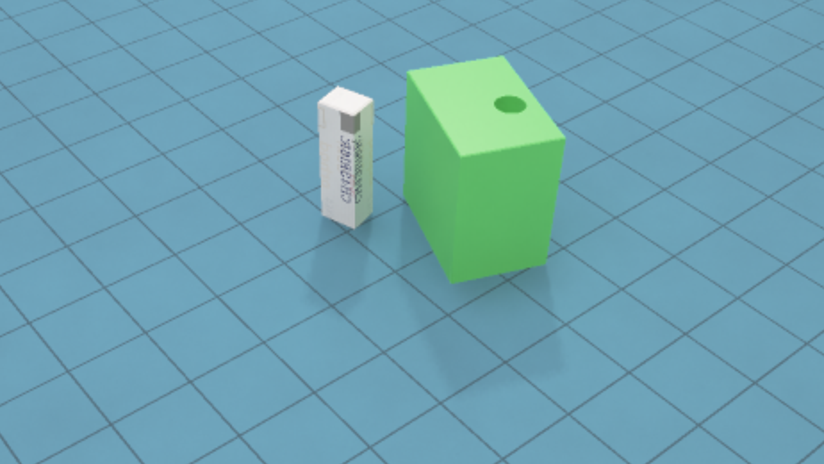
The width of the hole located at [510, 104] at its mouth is 1.3 cm.
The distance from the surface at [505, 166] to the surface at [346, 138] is 6.8 cm.
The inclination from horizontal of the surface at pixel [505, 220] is 90 deg.
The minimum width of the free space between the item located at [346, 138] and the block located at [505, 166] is 1.7 cm.
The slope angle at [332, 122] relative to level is 90 deg.
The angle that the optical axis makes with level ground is 40 deg.
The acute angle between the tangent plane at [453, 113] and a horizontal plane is 0 deg.
